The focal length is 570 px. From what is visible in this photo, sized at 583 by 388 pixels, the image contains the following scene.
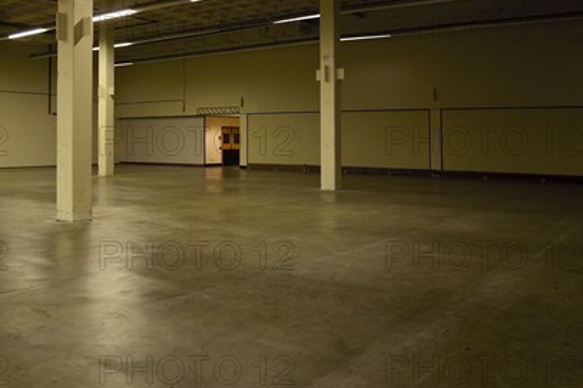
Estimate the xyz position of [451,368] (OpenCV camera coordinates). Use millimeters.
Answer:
(895, 982, 3330)

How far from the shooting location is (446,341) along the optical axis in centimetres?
378

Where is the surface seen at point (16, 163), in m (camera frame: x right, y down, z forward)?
(-12.04, -1.31, 23.98)

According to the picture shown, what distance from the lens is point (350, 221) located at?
29.9ft

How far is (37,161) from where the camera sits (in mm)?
24758

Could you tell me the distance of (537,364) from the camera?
3.44 m

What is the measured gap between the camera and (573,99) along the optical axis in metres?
17.5

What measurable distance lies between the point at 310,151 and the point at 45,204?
12.8 meters

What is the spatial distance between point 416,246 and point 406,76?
14.0 m

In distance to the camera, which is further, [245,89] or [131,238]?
[245,89]

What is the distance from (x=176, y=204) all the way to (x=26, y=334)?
7697mm

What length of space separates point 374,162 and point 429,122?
97.1 inches

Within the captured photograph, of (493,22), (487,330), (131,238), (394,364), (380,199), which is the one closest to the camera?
(394,364)

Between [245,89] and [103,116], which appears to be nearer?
[103,116]

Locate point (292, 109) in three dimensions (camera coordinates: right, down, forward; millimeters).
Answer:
(36, -3306, 22307)

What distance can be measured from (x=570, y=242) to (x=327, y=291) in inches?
164

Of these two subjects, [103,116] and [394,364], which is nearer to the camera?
[394,364]

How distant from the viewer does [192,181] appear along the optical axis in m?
17.4

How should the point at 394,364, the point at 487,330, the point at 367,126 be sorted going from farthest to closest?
the point at 367,126 > the point at 487,330 > the point at 394,364

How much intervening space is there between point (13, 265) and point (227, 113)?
62.8ft

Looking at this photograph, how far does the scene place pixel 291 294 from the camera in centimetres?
481

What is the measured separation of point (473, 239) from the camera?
767cm

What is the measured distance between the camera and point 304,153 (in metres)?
22.4
